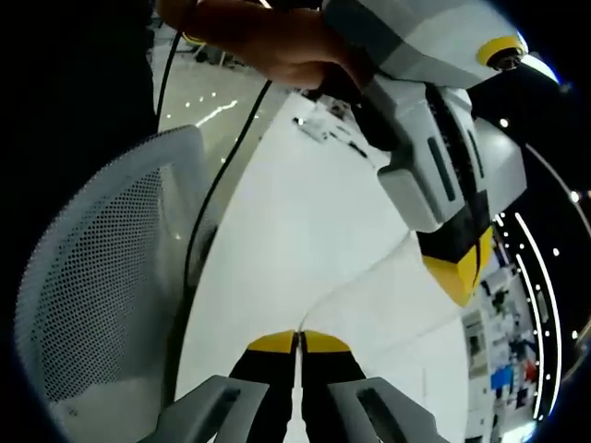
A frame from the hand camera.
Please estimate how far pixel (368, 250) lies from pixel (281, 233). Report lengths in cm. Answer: 26.0 cm
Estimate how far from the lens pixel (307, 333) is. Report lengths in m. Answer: 0.100 m
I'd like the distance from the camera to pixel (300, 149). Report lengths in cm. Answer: 60.0 cm
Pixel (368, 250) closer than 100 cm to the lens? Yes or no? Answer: yes
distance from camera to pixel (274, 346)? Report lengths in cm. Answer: 8.3 cm
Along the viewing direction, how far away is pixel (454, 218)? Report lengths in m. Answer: 0.066 m
